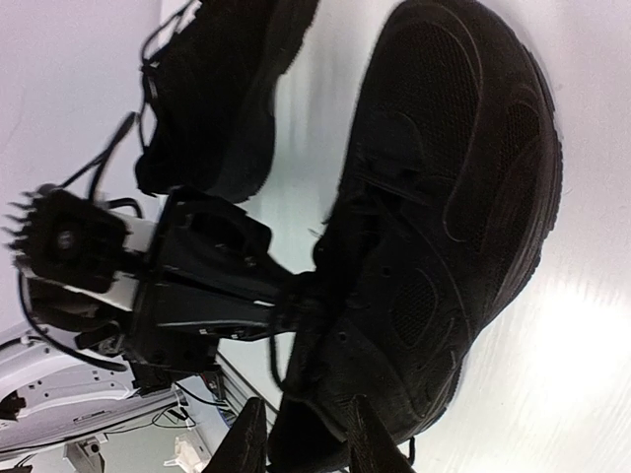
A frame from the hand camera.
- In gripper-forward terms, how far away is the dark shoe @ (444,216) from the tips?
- Approx. 48 mm
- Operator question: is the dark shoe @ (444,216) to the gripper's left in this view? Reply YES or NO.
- NO
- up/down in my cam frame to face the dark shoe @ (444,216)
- Up
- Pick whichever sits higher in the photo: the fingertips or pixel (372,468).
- The fingertips
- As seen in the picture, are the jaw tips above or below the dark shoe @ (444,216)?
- Below
